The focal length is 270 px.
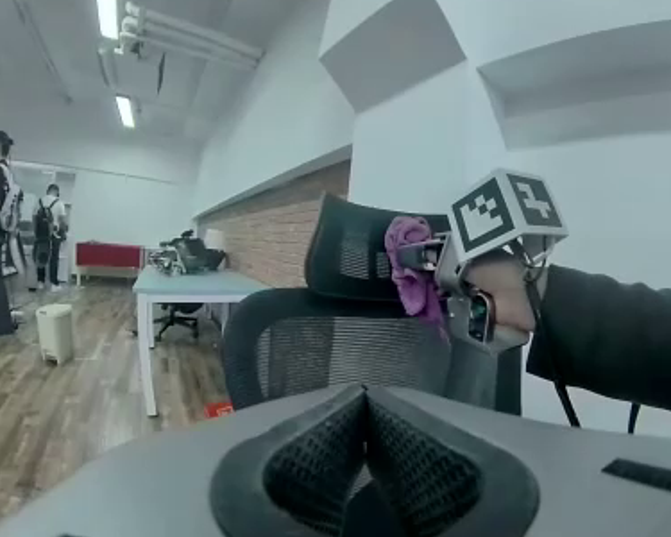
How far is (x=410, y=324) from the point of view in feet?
1.38

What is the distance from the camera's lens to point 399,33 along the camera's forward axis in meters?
0.50

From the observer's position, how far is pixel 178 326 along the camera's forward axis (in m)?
2.96

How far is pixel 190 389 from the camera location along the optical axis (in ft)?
5.75

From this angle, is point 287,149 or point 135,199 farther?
point 135,199

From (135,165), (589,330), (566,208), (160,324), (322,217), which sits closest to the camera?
(589,330)

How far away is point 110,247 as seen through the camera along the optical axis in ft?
12.70

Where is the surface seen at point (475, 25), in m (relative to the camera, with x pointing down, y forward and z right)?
(-0.582, 0.456, 0.321)

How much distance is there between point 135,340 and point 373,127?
2.94 metres

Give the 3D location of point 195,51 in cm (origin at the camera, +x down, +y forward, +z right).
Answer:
(-198.8, 196.3, -134.5)

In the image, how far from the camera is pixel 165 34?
1.71 m

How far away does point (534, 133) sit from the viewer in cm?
51.3

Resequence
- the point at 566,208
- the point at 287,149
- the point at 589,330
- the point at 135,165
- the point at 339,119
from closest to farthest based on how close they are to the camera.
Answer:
the point at 589,330 → the point at 566,208 → the point at 339,119 → the point at 287,149 → the point at 135,165

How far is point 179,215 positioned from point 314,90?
3.94 meters

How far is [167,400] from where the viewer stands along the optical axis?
157.9 cm

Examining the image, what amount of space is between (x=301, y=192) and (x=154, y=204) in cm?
381.0

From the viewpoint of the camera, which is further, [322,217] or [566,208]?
[566,208]

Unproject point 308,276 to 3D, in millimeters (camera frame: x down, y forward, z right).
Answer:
(9, 313, -31)

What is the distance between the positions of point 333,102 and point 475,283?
42.31 inches

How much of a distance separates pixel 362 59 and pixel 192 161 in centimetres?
450.8

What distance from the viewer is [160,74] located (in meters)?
2.35

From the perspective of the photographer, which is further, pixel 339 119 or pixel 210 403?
pixel 210 403

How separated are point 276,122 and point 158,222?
3.62 meters
